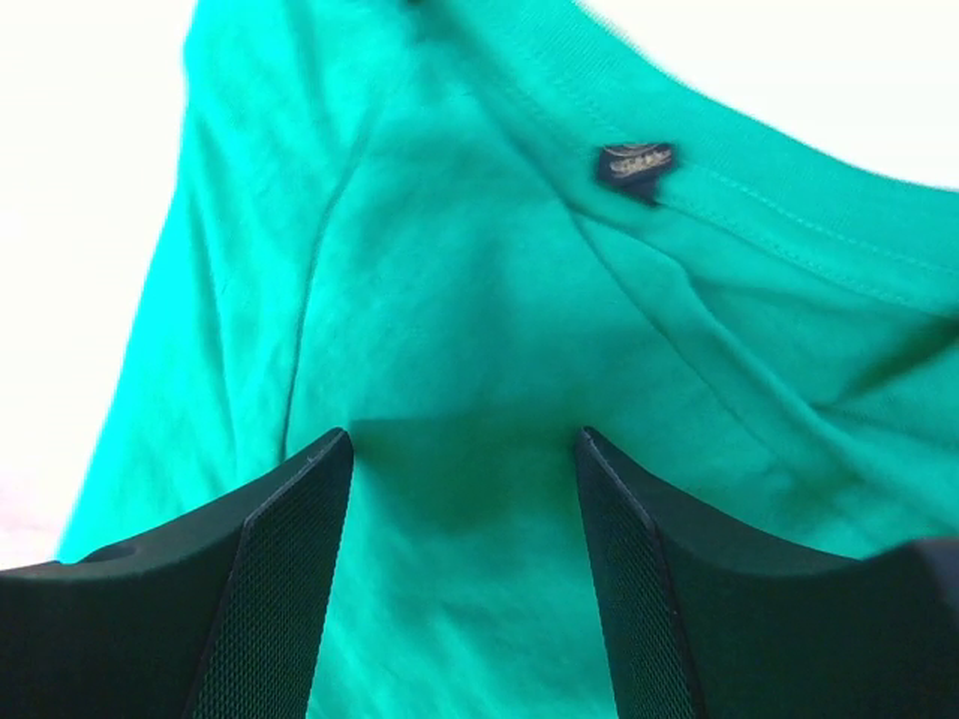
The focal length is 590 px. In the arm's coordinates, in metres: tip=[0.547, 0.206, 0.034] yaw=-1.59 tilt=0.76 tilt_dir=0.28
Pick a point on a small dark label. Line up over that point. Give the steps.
Small dark label: pixel (634, 162)
Where the gripper would land: (463, 437)
Offset right in the image ≈ 0.042 m
Offset up in the image ≈ 0.067 m
Image right, in the arm's axes = (cos(yaw), sin(yaw)) = (cos(-1.59), sin(-1.59)) = (-0.019, -1.000)
Image up, in the arm's axes = (-sin(yaw), cos(yaw)) = (1.000, -0.019)
Move = offset right × image right + offset up × image up = 0.042 × (-0.019, -1.000) + 0.067 × (1.000, -0.019) = (0.066, -0.043) m
Target = tip + move = (0.547, 0.206) + (0.066, -0.043) = (0.613, 0.163) m
Distance to move = √(0.066² + (-0.043)²) = 0.079 m
Lined up already (within 0.02 m)? 0.079 ≥ 0.02, so no
